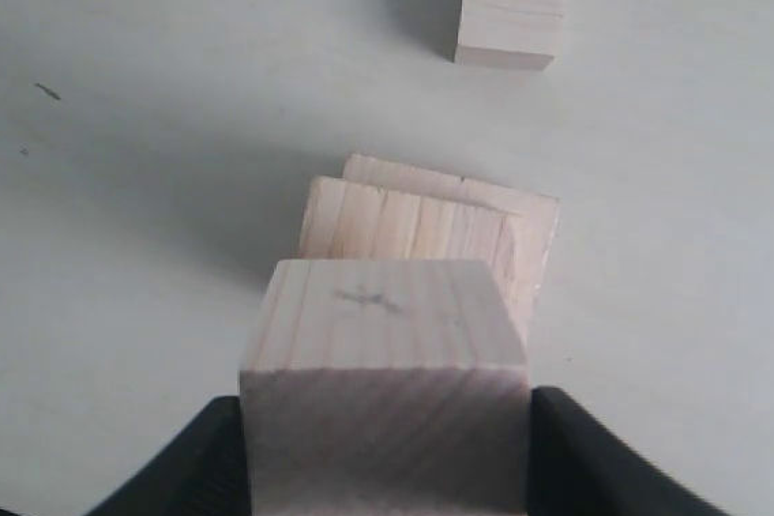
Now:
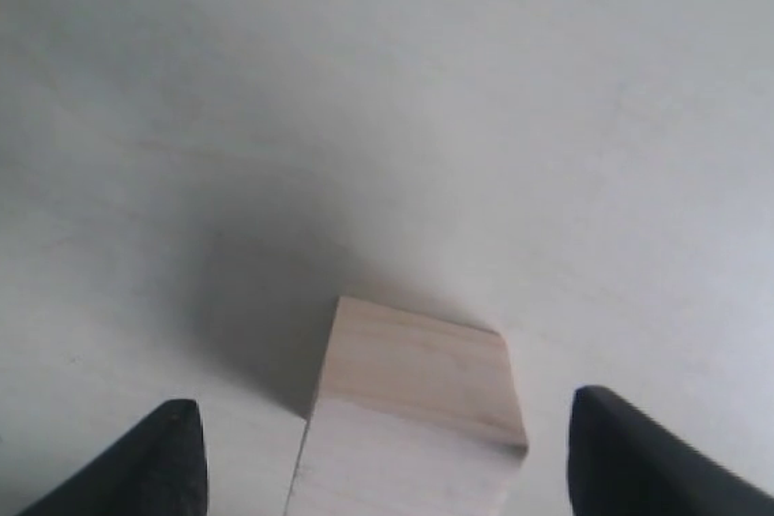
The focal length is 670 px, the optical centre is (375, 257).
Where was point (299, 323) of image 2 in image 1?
[446, 0]
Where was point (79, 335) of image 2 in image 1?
[333, 31]
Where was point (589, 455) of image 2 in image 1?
on the gripper
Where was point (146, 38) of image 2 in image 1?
out of view
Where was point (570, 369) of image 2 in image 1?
[592, 0]
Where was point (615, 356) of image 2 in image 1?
out of view
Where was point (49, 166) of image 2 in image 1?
out of view
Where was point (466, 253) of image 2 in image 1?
out of view
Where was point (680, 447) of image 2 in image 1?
on the gripper
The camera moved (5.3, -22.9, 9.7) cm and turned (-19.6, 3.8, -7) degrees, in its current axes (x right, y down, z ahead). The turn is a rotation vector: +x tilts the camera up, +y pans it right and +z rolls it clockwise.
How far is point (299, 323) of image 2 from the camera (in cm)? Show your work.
In image 1: (446, 0)
Lens distortion: small
With the camera's turn undone = (446, 0) rotated by (19.6, -3.8, 7) degrees = (465, -301)
Shift in y = -301 - 323 = -624 px
Pixels from centre = -301 - 257 = -558 px
Depth = (focal length · move down - pixels from centre · move ahead) / shift = (670 · (-22.9) - (-558) · 9.7) / (-624) = (-15343 - (-5412.6)) / (-624) = -9930.4 / (-624) = 15.9 cm
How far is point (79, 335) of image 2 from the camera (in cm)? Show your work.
In image 1: (333, 31)
Lens distortion: small
With the camera's turn undone = (333, 31) rotated by (19.6, -3.8, 7) degrees = (324, -281)
Shift in y = -281 - 335 = -616 px
Pixels from centre = -281 - 257 = -538 px
Depth = (focal length · move down - pixels from centre · move ahead) / shift = (670 · (-22.9) - (-538) · 9.7) / (-616) = (-15343 - (-5218.6)) / (-616) = -10124.4 / (-616) = 16.4 cm
